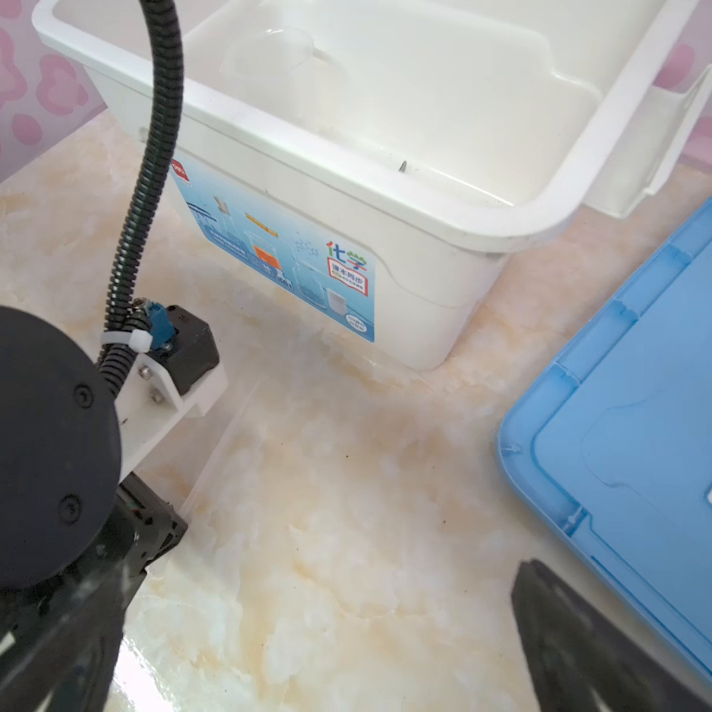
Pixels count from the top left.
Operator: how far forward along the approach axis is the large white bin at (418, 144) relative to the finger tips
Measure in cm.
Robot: 36.5
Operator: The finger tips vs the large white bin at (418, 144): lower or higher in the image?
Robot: lower
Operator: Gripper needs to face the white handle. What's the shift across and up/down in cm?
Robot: right by 14.4; up by 7.1
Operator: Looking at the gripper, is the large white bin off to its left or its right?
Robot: right
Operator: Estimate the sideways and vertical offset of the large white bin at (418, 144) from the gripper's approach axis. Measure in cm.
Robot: right by 10.1; up by 8.6
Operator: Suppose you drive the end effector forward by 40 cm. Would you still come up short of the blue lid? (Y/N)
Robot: N
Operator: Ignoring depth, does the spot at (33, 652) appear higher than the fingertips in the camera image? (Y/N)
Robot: N
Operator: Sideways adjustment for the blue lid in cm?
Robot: right by 24.9
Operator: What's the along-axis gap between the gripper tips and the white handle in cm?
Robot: 13.2
